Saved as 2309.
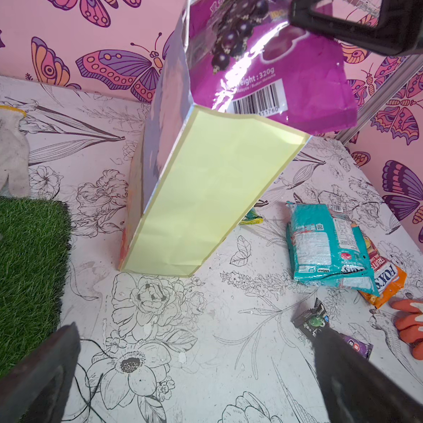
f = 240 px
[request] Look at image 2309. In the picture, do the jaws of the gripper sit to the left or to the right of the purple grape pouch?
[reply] Left.
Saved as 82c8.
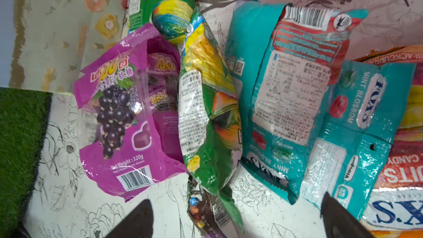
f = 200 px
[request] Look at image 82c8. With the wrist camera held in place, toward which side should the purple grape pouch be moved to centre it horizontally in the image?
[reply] Right.
